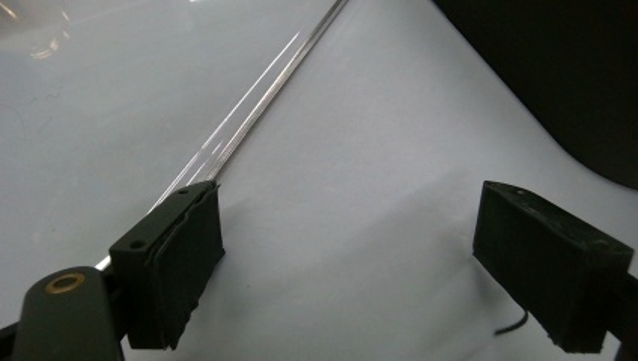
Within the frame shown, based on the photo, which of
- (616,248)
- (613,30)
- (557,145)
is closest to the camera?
(616,248)

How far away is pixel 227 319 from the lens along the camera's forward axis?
96mm

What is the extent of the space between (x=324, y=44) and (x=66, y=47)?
0.104 metres

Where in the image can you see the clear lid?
(256, 103)

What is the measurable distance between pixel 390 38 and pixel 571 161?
8.3cm

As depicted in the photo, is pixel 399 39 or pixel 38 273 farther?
pixel 399 39

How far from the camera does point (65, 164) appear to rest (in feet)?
0.369

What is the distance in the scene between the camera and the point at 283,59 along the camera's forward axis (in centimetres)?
13.1

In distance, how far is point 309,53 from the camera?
133 mm

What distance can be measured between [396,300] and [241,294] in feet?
0.156

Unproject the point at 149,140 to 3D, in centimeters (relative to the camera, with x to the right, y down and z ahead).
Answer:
(-6.1, -1.4, 11.7)

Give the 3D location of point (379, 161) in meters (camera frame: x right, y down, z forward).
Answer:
(0.022, -0.007, 0.117)

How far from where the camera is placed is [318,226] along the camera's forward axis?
0.108 metres

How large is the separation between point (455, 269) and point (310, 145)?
2.51 inches

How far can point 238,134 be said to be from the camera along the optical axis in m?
0.119

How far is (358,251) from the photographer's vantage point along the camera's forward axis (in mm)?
105

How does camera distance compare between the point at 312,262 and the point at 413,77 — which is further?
the point at 413,77

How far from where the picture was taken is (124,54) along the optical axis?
0.130 m
